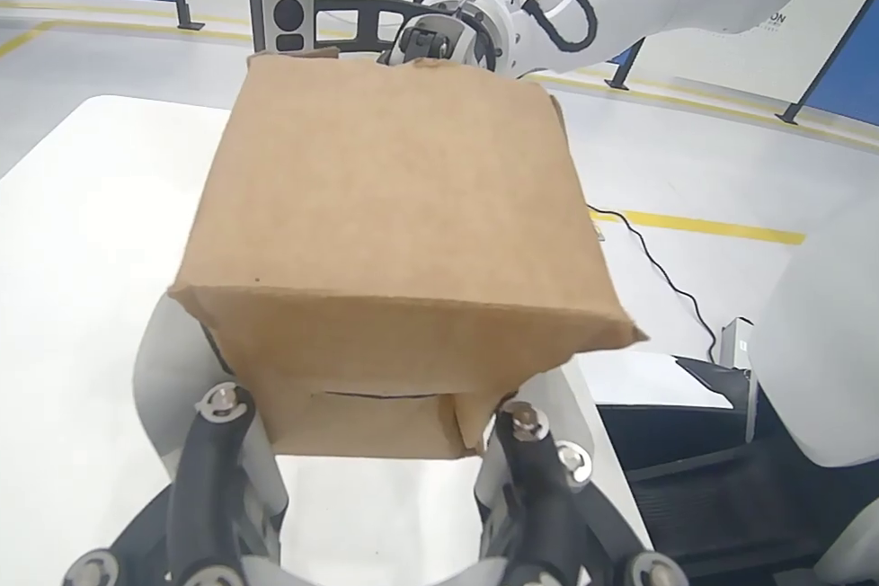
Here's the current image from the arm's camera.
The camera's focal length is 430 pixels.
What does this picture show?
It shows a brown cardboard box between the jaws of a robot gripper, with a white table and a floor marked with yellow lines around it.
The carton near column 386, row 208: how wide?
approximately 7.4 centimetres
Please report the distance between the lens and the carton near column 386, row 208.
approximately 7.7 centimetres
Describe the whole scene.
A gripper's two jaws reach in from the bottom of the view toward a brown cardboard box above a white surface. Part of a white robot arm shows behind the box. The light grey floor beyond has yellow lines, and a black cable runs across it on the right.
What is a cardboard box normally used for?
It is normally used for packing, storing or shipping things.
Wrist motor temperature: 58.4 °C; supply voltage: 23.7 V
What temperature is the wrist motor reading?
The wrist motor is reading 58.4 °C.
